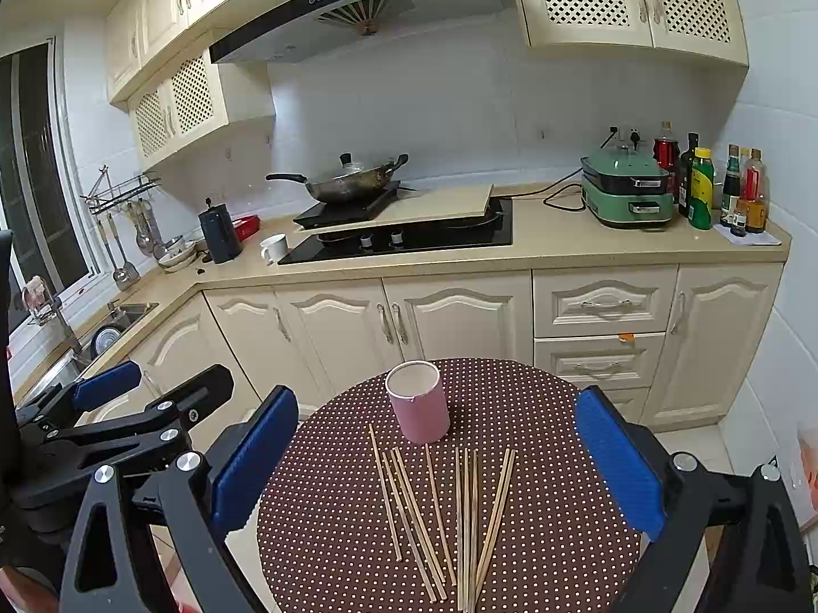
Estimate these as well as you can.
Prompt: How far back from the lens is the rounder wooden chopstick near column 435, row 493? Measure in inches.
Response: Roughly 16.6 in.

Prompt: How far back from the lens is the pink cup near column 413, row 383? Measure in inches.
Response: Roughly 20.6 in.

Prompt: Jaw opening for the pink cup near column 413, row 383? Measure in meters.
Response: Roughly 0.076 m.

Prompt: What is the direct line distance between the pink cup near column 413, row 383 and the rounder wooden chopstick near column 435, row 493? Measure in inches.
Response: Roughly 6.8 in.

